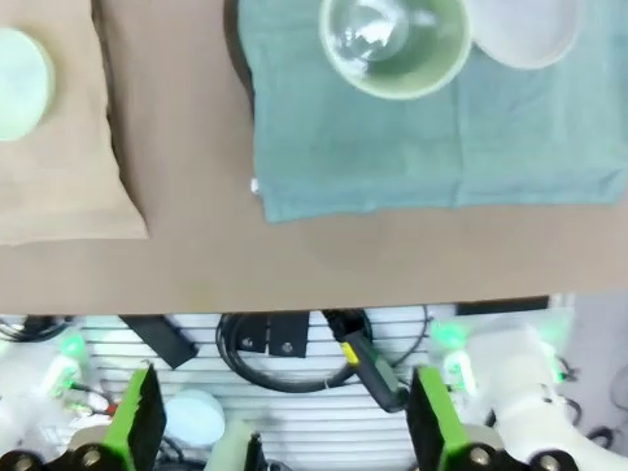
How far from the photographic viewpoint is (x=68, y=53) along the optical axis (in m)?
0.408

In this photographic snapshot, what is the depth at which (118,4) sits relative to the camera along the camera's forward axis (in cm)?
39.6

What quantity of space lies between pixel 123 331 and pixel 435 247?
52.9 cm

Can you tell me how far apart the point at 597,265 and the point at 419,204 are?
0.242 meters

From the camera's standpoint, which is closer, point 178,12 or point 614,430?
point 178,12

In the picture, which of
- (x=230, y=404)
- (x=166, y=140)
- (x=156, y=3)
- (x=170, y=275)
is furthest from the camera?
(x=230, y=404)

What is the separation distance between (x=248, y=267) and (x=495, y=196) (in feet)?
0.891

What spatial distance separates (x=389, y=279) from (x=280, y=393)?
371mm

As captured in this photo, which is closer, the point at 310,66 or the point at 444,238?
the point at 310,66

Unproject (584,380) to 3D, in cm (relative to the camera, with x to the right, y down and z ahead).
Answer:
(116.1, 60.2, 172.6)

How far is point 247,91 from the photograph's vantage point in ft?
1.419

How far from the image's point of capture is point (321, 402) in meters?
0.782

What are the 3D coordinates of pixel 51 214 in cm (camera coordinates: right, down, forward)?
(-30.6, -2.6, 49.5)

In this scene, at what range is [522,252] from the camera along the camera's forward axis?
49.2 cm

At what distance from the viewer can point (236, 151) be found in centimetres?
45.8

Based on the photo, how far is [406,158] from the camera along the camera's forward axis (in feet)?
1.420

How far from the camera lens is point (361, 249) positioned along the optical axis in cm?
49.8

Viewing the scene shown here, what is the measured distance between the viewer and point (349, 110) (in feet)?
1.403

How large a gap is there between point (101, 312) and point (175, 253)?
5.63 inches

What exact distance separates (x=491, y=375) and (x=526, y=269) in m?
0.204

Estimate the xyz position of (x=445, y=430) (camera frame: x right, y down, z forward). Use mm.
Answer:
(33, 48, 108)

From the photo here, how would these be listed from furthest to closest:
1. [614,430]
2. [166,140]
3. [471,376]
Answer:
[614,430] → [471,376] → [166,140]

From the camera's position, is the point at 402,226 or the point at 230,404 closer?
the point at 402,226
